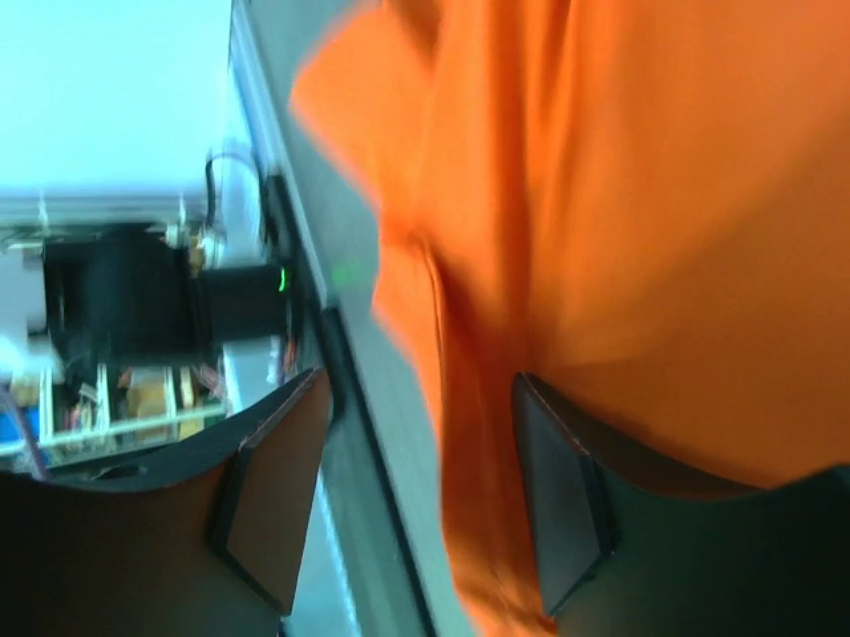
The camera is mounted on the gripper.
[request] side-to-side offset of the orange cloth at pixel (x=606, y=185) from fingertips
In cm, please.
[reply] Right: 4.3 centimetres
[request] How much reach is still needed along the approach axis to get level with the orange cloth at pixel (x=606, y=185) (cm)?
[reply] 1.5 centimetres
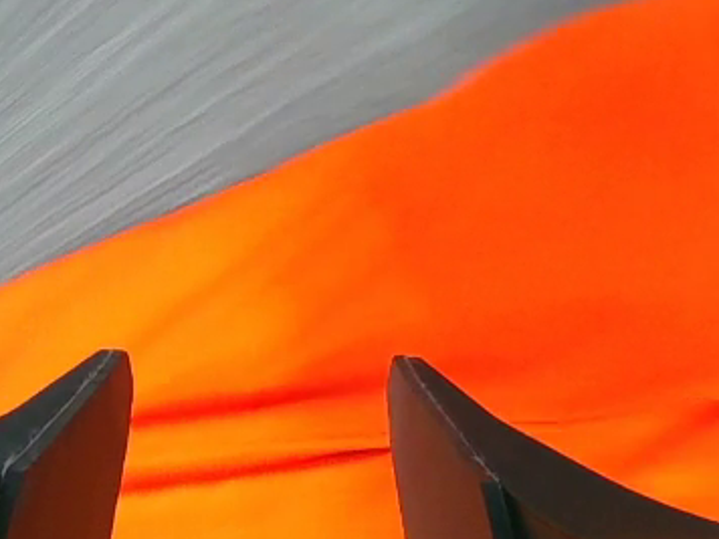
[request] side-to-side offset of the orange cloth at pixel (x=582, y=229) from fingertips
In cm, please.
[reply] Right: 8.4 centimetres
[request] How much reach is still needed along the approach axis to get level with the orange cloth at pixel (x=582, y=229) (cm)?
[reply] 5.8 centimetres
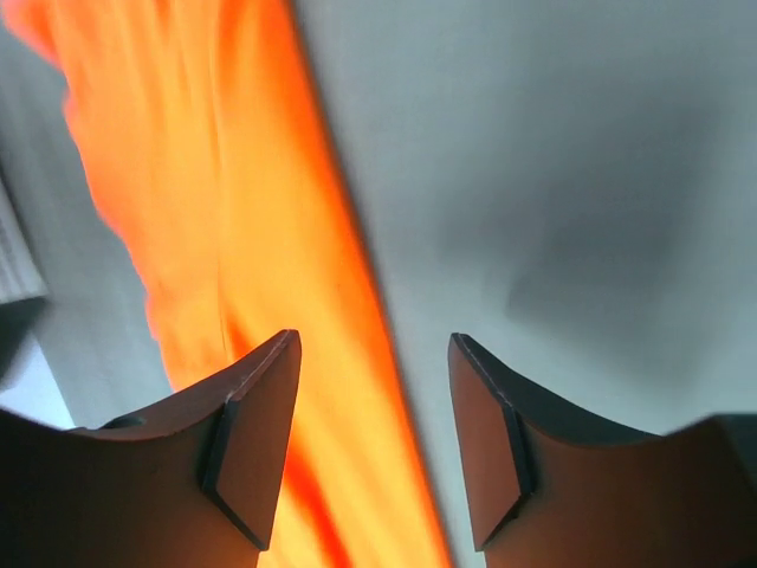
[request] side-to-side offset of the orange cloth at pixel (x=193, y=117) from fingertips
In cm, please.
[reply] Left: 8.7 centimetres
[request] How much reach is still needed along the approach axis to get level with the orange cloth at pixel (x=193, y=117) (cm)?
[reply] 11.9 centimetres
